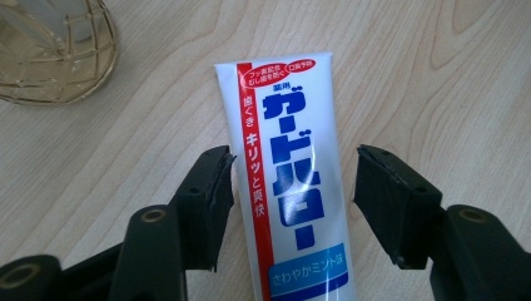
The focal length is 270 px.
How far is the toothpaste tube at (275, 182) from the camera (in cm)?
11.6
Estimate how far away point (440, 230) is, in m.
0.068
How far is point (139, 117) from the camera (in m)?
0.143
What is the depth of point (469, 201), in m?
0.142
